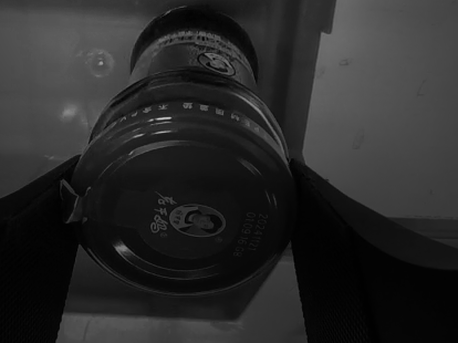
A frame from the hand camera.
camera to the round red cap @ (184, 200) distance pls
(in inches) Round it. 5
